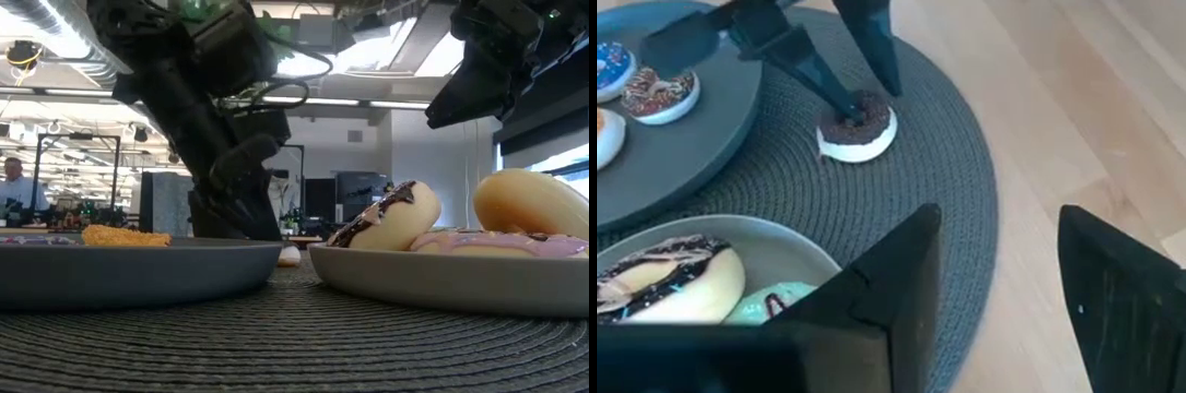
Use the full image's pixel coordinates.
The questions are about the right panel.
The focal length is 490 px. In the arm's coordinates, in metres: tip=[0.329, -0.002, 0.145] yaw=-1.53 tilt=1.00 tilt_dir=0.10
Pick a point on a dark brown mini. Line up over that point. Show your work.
Dark brown mini: at (854, 127)
Going straight down, the gripper lands at: (1012, 385)
Error right in the image ~ -0.089 m
Error up in the image ~ 0.147 m
Image right, in the arm's axes = (cos(yaw), sin(yaw)) = (cos(-1.53), sin(-1.53)) = (0.041, -0.999)
Image up, in the arm's axes = (-sin(yaw), cos(yaw)) = (0.999, 0.041)
Move = error right * image right + error up * image up = -0.089 * (0.041, -0.999) + 0.147 * (0.999, 0.041) = (0.143, 0.095) m
New position = tip + move = (0.329, -0.002) + (0.143, 0.095) = (0.472, 0.093) m
Distance to move = sqrt(0.143**2 + 0.095**2) = 0.172 m
Already lined up (within 0.02 m)? 0.172 >= 0.02, so no
